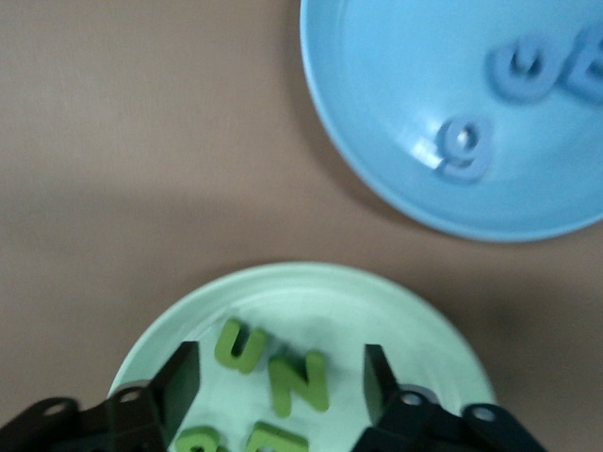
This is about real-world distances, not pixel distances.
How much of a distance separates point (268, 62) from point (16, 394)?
0.725ft

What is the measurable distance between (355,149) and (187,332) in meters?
0.121

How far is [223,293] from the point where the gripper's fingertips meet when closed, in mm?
44

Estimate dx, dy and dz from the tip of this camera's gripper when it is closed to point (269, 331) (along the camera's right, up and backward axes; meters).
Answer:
(-0.007, 0.010, -0.022)

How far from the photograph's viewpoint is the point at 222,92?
18.3cm

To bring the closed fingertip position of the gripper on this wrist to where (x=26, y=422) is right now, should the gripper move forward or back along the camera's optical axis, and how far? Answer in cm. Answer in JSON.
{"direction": "back", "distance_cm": 6.8}

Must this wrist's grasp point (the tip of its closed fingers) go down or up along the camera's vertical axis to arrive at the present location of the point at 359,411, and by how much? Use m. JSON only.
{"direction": "down", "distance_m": 0.033}

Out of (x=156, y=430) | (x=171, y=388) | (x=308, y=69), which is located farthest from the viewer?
(x=308, y=69)

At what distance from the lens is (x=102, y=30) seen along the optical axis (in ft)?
0.594

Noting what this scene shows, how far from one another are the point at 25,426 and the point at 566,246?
0.234m

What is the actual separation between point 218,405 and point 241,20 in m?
0.197

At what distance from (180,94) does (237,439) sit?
181 millimetres

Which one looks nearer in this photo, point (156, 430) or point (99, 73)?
point (156, 430)

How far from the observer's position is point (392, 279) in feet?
0.627

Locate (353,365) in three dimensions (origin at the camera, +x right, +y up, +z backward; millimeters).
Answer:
(26, -71, -189)

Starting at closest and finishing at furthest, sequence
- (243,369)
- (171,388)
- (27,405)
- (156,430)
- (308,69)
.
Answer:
1. (156,430)
2. (171,388)
3. (308,69)
4. (243,369)
5. (27,405)

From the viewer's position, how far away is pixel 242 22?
18.0cm

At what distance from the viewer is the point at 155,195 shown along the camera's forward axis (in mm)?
188

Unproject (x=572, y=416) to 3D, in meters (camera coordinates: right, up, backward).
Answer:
(0.145, -0.101, -0.197)

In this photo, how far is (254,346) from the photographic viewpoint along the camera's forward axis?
0.176 meters

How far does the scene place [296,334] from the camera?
18.6 centimetres

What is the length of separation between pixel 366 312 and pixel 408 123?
0.316ft

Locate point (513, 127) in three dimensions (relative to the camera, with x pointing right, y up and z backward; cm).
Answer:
(10.4, 5.1, -18.0)

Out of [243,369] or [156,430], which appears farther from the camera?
[243,369]

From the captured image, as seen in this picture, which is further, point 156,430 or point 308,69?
point 308,69

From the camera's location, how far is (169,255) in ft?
0.623

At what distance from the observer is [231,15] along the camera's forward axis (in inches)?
7.10
